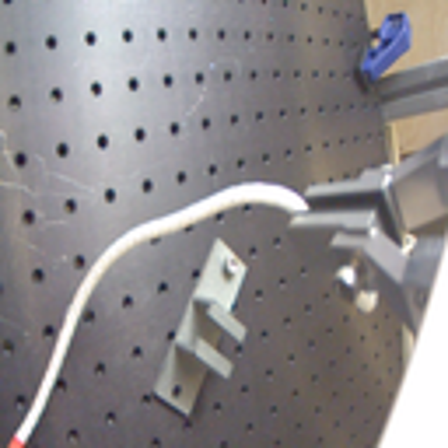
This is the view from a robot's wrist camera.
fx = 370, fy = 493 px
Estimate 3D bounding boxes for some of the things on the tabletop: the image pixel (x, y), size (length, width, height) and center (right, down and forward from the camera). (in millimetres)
1. gray metal bracket: [208, 316]; [89, 31, 29]; [-8, 53, 233] mm

